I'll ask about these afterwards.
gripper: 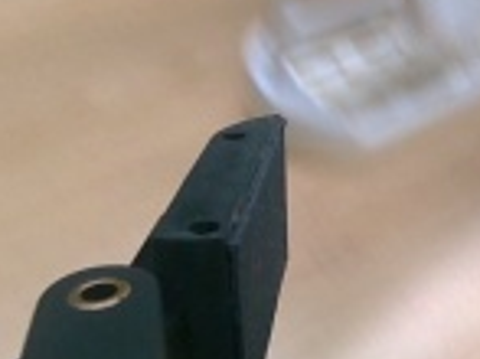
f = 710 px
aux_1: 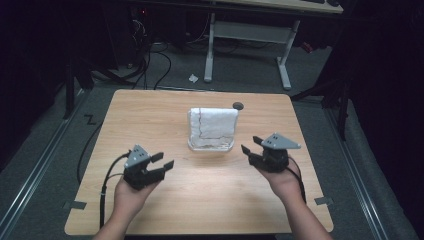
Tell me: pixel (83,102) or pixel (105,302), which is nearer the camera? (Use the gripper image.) pixel (105,302)
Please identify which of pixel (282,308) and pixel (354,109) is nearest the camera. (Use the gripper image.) pixel (282,308)
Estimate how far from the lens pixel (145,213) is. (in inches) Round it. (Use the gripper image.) 10 inches
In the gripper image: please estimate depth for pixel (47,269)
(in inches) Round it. 10 inches
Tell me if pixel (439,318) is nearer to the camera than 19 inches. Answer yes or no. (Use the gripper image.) yes
